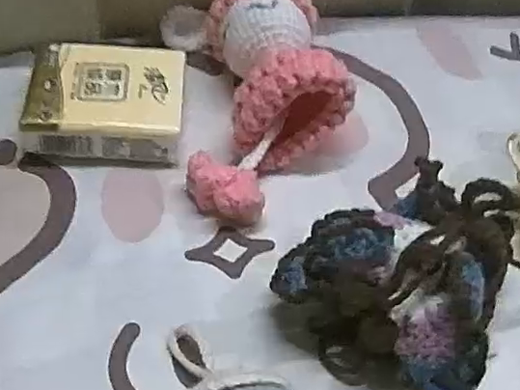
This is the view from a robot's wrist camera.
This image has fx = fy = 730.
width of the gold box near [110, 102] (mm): 68
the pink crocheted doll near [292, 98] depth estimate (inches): 11.5
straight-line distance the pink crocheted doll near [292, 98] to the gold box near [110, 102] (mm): 78
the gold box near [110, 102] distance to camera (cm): 31.0
